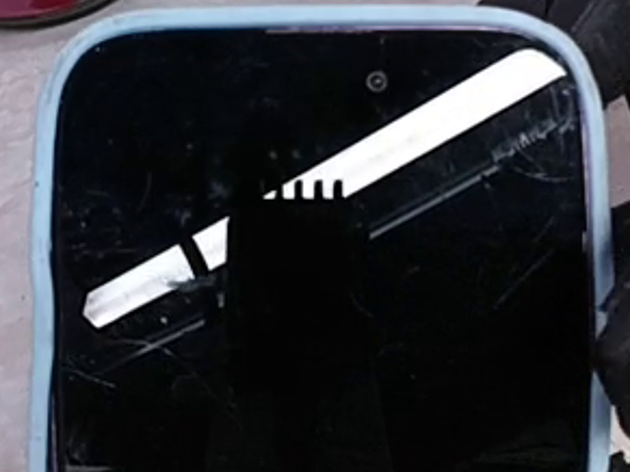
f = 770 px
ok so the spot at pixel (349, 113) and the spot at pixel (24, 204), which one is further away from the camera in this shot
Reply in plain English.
The spot at pixel (24, 204), by depth.
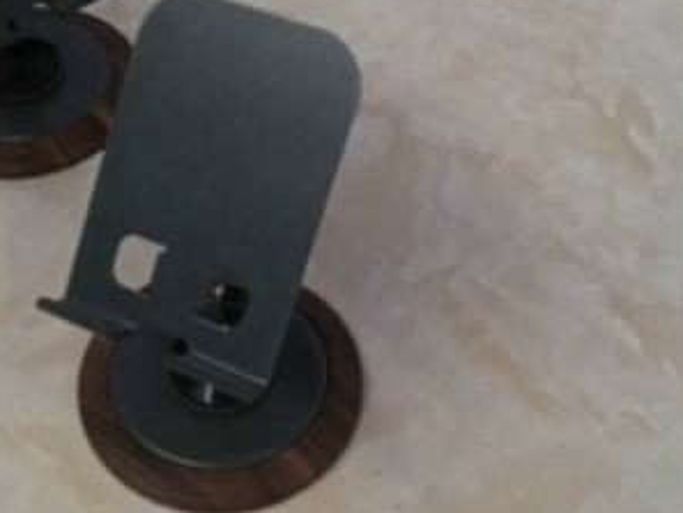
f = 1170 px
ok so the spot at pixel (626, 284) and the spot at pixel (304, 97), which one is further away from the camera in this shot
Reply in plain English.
The spot at pixel (626, 284), by depth.
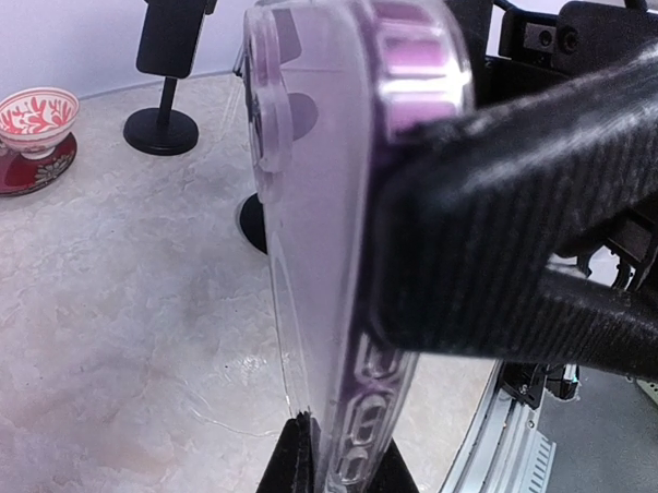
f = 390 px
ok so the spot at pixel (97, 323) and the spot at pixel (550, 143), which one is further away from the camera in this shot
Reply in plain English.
The spot at pixel (97, 323), by depth.
